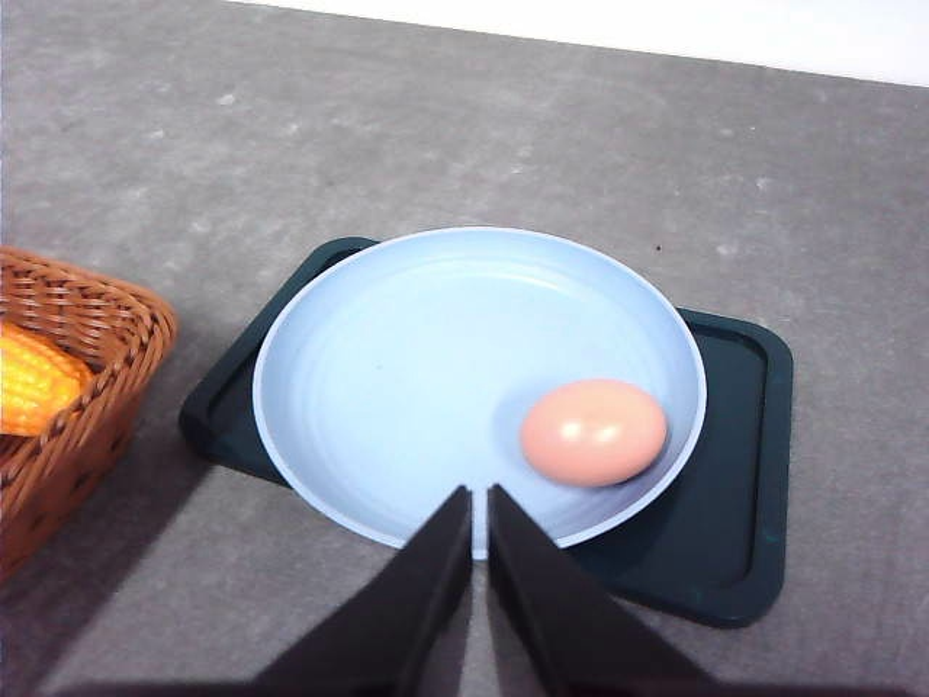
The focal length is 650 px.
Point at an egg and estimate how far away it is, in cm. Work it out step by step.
Pixel: (595, 431)
Edge pixels: (520, 432), (665, 432)
Apparent size = 665 - 520 = 145 px
True size: about 5.8 cm
Distance = focal length * true size / apparent size = 650 * 5.8 / 145 = 26.0 cm
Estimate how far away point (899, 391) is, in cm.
32.1
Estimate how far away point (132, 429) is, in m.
0.31
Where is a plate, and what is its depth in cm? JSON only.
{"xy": [401, 371], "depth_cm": 32.0}
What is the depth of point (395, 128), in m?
0.51
